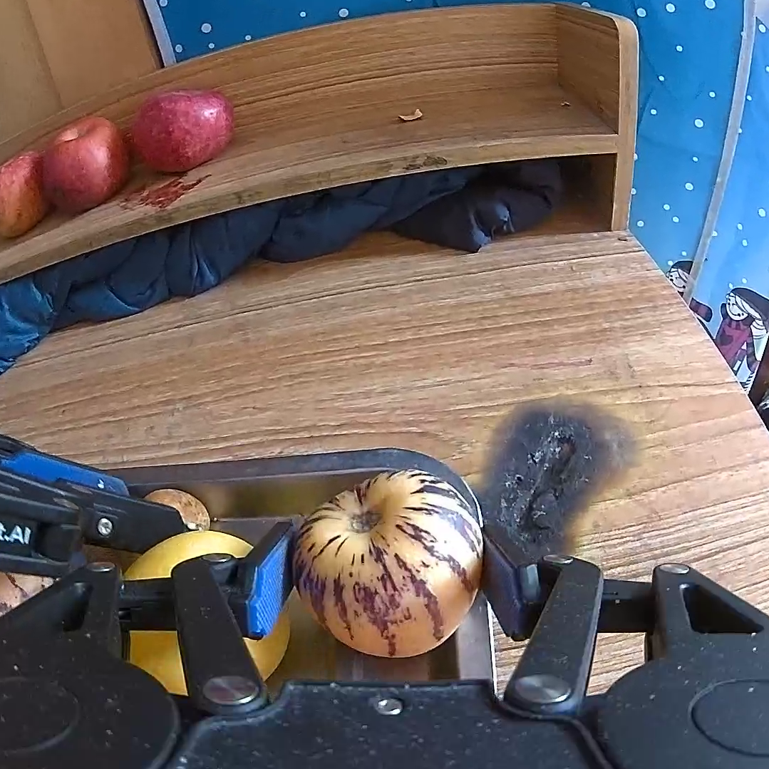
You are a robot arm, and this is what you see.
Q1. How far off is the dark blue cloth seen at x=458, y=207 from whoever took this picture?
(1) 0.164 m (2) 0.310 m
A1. (2) 0.310 m

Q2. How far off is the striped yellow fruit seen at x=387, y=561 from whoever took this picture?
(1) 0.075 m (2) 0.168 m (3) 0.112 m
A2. (3) 0.112 m

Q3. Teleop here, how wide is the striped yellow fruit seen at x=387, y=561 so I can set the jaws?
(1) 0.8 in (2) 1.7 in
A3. (2) 1.7 in

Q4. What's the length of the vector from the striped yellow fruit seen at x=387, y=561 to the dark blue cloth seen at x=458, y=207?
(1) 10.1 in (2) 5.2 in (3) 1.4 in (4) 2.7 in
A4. (1) 10.1 in

